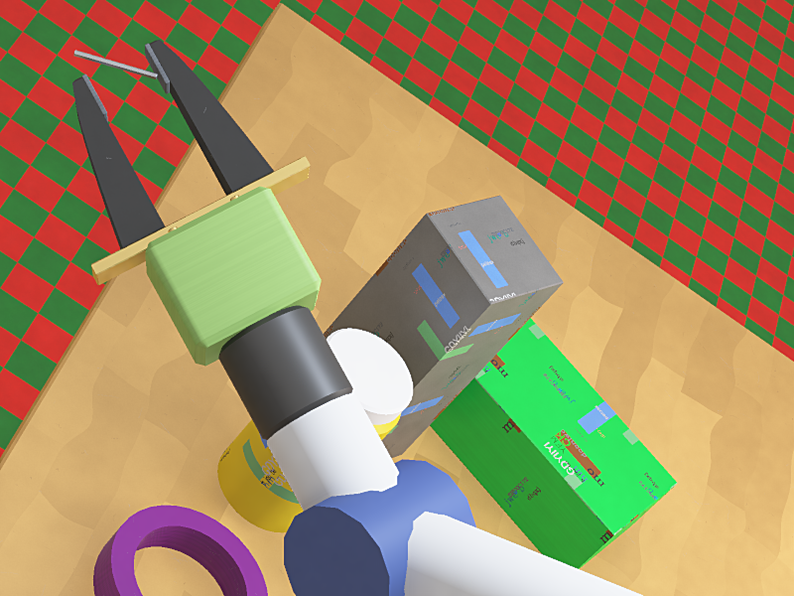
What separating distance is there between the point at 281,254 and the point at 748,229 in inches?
86.73

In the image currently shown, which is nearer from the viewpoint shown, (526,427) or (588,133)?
(526,427)

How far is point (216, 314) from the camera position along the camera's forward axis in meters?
1.126

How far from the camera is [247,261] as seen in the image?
3.717ft

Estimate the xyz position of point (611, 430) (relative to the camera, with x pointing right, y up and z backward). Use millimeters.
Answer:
(150, -93, -1643)

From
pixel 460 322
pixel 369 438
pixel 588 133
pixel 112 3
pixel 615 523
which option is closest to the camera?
pixel 369 438

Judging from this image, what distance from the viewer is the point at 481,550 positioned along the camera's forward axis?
1.090 m

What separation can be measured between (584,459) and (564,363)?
0.084m

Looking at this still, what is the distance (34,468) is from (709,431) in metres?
0.599

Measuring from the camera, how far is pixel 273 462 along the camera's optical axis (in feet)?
4.750

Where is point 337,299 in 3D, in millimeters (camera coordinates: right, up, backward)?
(-42, -1, -1667)

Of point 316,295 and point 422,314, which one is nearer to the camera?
point 316,295

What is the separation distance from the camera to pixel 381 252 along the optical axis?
1.726 m

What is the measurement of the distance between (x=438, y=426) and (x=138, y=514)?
0.291 meters

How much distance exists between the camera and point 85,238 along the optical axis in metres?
2.545

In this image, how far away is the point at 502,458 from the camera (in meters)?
1.609

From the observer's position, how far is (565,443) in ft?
5.272
